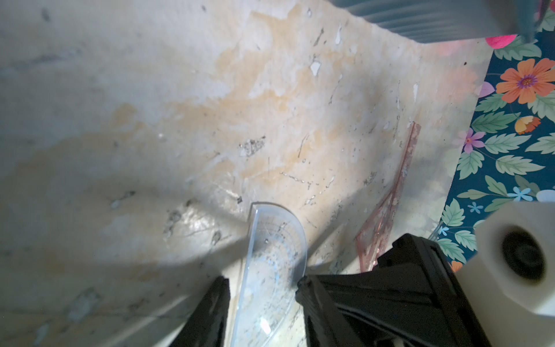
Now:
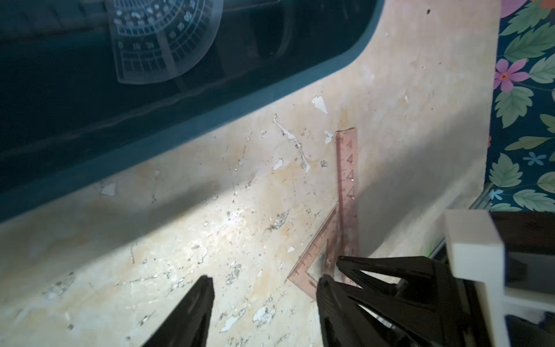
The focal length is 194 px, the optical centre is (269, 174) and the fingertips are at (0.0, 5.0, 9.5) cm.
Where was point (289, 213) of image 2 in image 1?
[375, 175]
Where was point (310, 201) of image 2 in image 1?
[386, 173]
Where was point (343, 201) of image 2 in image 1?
[400, 176]
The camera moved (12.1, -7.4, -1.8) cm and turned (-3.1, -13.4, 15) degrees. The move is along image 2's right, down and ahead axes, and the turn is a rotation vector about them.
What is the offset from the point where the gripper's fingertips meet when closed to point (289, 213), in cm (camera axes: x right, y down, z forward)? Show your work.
Same point in image 1: (375, 175)
Lens distortion: small
Corrected for the turn = (375, 175) rotated by (3.1, 13.4, -15) degrees = (439, 125)
Parallax in x = 439 - 289 = 150 px
Pixels from centre = 439 - 269 = 170 px
Depth = (focal length * move right - pixels from centre * move ahead) / parallax = (194 * 12.1 - 170 * (-1.8)) / 150 = (2347.4 - (-306)) / 150 = 2653.4 / 150 = 17.7 cm
Right of the camera ≈ 1.8 cm
Down from the camera ≈ 3.4 cm
Offset = (right, down, depth) - fingertips = (1.8, 3.4, 17.7) - (0.0, 5.0, 9.5) = (1.8, -1.6, 8.2) cm
Between the fingers? no
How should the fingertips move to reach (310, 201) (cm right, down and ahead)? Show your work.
Same point in image 1: (386, 173)
Lens distortion: small
Corrected for the turn = (386, 173) rotated by (3.1, 13.4, -15) degrees = (453, 118)
Parallax in x = 453 - 310 = 143 px
Pixels from centre = 453 - 269 = 184 px
Depth = (focal length * move right - pixels from centre * move ahead) / parallax = (194 * 12.1 - 184 * (-1.8)) / 143 = (2347.4 - (-331.2)) / 143 = 2678.6 / 143 = 18.7 cm
Right of the camera = (x - centre x) * depth / focal length = (310 - 269) * 18.7 / 194 = 4.0 cm
Down from the camera = (y - centre y) * depth / focal length = (201 - 174) * 18.7 / 194 = 2.6 cm
Offset = (right, down, depth) - fingertips = (4.0, 2.6, 18.7) - (0.0, 5.0, 9.5) = (4.0, -2.4, 9.2) cm
Between the fingers? no
